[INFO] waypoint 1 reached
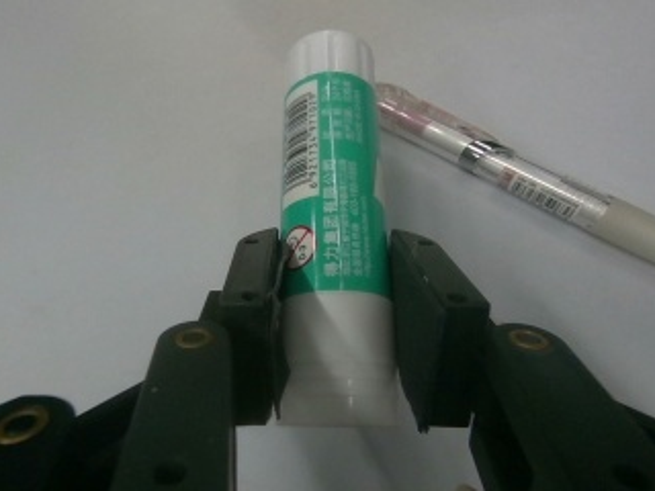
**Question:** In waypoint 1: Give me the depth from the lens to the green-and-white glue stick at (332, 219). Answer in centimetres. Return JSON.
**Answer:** {"answer_cm": 9.7}

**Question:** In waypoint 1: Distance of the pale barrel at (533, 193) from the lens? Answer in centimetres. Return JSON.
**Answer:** {"answer_cm": 14.1}

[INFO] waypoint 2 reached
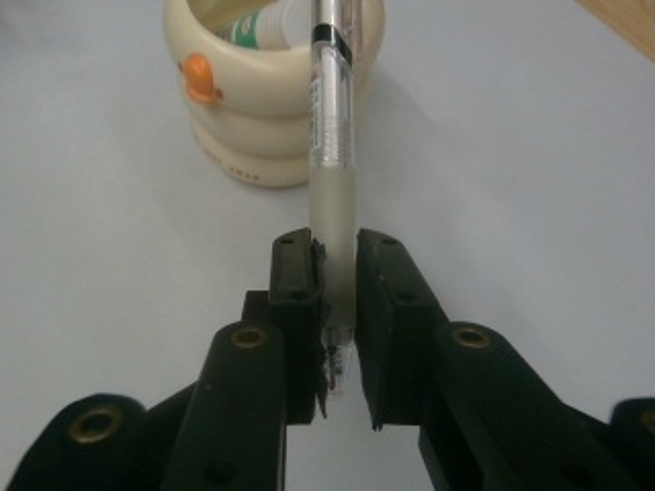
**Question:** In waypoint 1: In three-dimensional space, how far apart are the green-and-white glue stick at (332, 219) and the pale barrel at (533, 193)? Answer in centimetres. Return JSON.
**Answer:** {"answer_cm": 7.6}

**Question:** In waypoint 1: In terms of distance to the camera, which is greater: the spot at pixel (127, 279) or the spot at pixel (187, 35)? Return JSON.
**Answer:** {"answer": "spot at pixel (187, 35)"}

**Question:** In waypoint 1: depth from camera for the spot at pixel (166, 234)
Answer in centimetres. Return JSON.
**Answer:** {"answer_cm": 15.6}

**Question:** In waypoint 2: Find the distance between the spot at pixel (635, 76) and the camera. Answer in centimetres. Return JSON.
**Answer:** {"answer_cm": 32.6}

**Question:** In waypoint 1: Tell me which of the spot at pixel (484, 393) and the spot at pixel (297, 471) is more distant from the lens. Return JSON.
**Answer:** {"answer": "spot at pixel (297, 471)"}

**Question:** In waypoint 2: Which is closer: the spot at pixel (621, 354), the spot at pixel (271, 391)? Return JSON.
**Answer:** {"answer": "spot at pixel (271, 391)"}

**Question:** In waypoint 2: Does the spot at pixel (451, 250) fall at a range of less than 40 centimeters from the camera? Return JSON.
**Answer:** {"answer": true}

